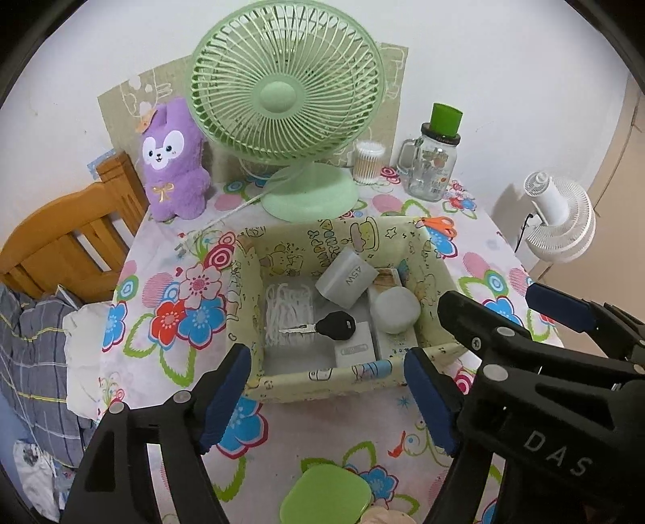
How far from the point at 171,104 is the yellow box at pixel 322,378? 48.7cm
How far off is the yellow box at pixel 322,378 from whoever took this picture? 15.7cm
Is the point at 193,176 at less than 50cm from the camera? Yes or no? yes
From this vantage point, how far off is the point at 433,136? 33.5cm
